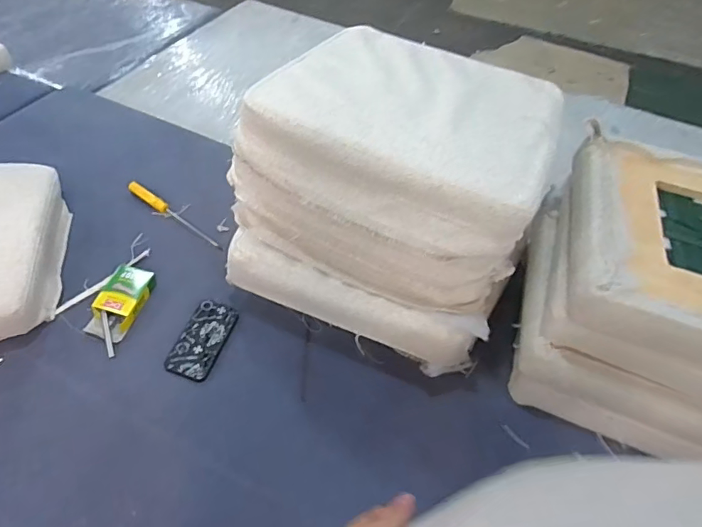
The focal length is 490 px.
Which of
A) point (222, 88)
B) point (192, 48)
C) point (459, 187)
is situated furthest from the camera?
point (192, 48)

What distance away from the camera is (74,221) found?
104.0cm

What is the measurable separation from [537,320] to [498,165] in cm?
30.6

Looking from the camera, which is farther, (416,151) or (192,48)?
(192,48)

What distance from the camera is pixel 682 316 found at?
688mm

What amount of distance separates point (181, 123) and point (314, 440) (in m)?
1.143

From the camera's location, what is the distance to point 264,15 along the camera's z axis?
7.450 ft

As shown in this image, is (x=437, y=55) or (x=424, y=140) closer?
(x=424, y=140)

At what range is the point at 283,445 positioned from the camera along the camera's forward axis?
81.1 cm

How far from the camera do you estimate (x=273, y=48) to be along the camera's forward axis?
2092mm

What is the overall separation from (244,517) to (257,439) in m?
0.116

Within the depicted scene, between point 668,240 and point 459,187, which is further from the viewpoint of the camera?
point 668,240

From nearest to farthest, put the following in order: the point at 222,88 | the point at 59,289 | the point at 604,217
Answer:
the point at 604,217 < the point at 59,289 < the point at 222,88

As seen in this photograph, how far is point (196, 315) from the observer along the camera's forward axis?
0.937 m

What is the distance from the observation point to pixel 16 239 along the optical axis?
2.802 feet

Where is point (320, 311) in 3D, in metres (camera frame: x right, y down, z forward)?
(-0.058, 0.083, 0.869)

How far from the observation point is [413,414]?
0.887m

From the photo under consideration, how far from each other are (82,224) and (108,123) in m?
0.436

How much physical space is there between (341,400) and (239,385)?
18.3cm

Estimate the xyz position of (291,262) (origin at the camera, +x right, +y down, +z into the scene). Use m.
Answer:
(-0.109, -0.003, 0.872)

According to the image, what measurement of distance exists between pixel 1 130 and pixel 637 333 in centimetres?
151.8

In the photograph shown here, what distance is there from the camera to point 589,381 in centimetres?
83.4

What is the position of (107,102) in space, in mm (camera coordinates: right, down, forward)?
(-749, -494, 1419)
